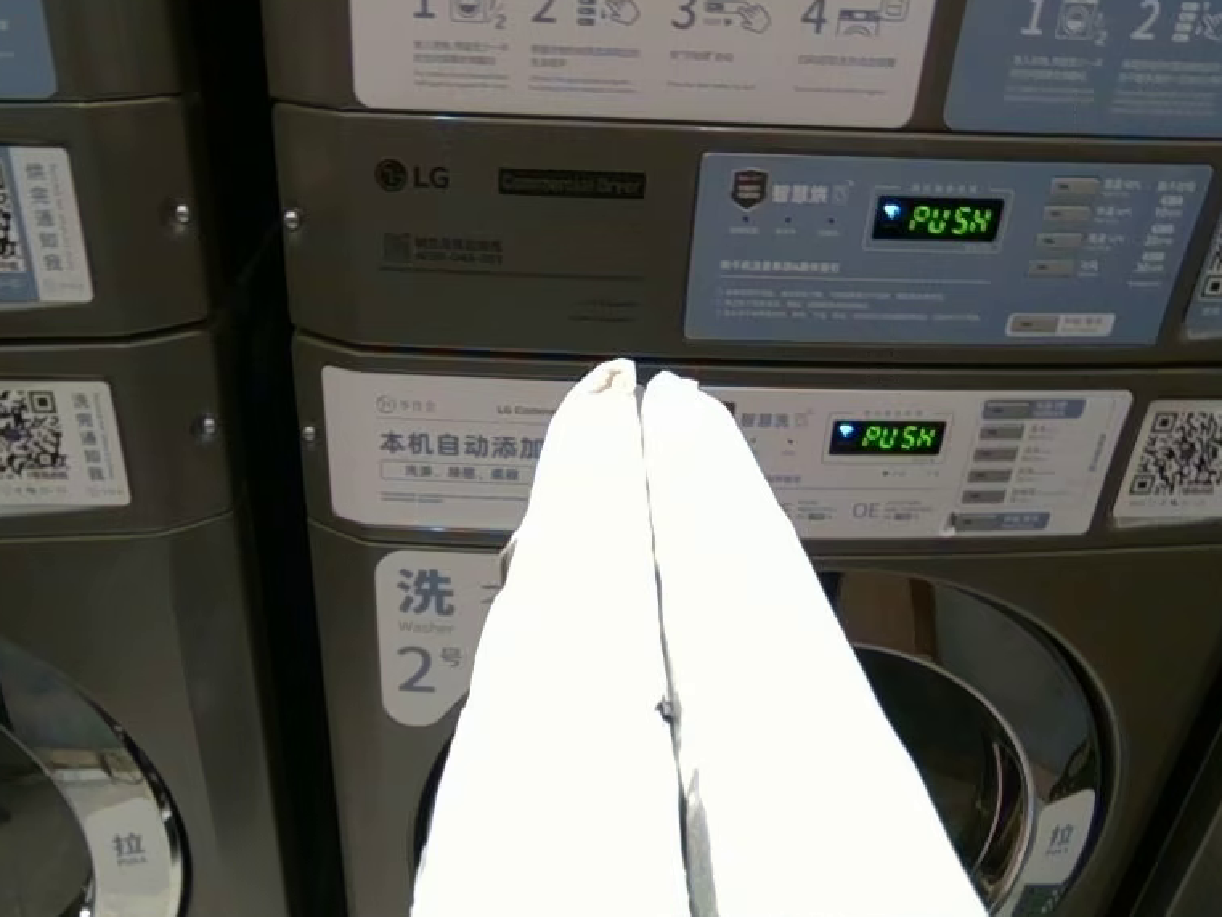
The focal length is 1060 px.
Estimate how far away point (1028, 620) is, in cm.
72.2
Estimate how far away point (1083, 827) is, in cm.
83.6
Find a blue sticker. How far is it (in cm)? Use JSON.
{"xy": [1144, 32], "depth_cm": 52.5}
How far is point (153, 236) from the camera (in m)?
0.586
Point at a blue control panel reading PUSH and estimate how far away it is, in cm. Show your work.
Pixel: (851, 249)
Edge pixels: (692, 246), (1184, 258)
Size in the image = √((1184 − 692)² + (258 − 246)²) = 492 px
Physical size ≈ 28.0 cm
Depth = focal length × physical size / size in the image = 1060 × 28.0 / 492 = 60.3 cm
